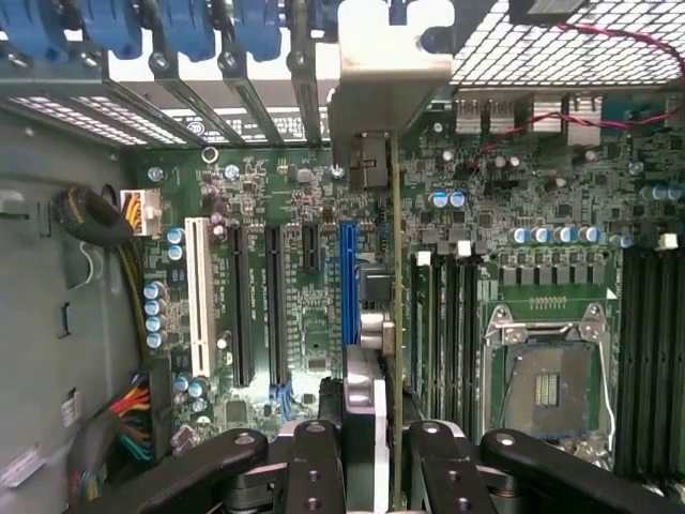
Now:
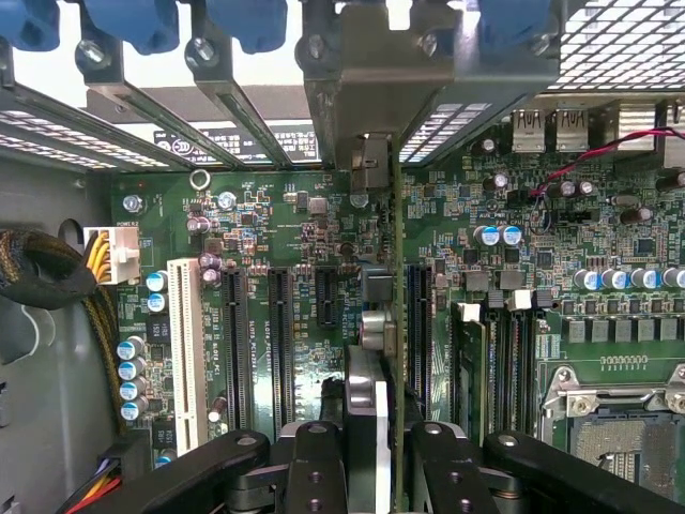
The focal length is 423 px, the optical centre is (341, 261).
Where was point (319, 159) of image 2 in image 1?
[305, 138]
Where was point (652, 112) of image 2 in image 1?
[559, 103]
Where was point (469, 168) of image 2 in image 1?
[424, 147]
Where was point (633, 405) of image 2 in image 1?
[554, 335]
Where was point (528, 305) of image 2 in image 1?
[468, 253]
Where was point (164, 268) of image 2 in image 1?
[181, 225]
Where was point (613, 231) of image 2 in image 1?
[539, 198]
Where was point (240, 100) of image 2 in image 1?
[250, 91]
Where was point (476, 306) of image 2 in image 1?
[428, 253]
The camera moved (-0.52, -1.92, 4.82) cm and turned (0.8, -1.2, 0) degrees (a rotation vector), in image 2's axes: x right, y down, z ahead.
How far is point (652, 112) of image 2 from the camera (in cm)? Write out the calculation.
Match in image 1: (559, 103)
Lens distortion: small
Corrected for the turn = (559, 103) rotated by (-0.8, 1.2, 0) degrees = (569, 108)
Disparity in x = 569 - 652 = -83 px
Pixels from centre = 569 - 341 = 228 px
Depth = (focal length × move right - pixels from centre × move ahead) / disparity = (423 × (-0.52) - 228 × 4.82) / (-83) = (-219.96 - 1098.96) / (-83) = -1318.92 / (-83) = 15.9 cm
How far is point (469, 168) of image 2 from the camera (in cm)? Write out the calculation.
Match in image 1: (424, 147)
Lens distortion: small
Corrected for the turn = (424, 147) rotated by (-0.8, 1.2, 0) degrees = (433, 153)
Disparity in x = 433 - 469 = -36 px
Pixels from centre = 433 - 341 = 92 px
Depth = (focal length × move right - pixels from centre × move ahead) / disparity = (423 × (-0.52) - 92 × 4.82) / (-36) = (-219.96 - 443.44) / (-36) = -663.4 / (-36) = 18.4 cm
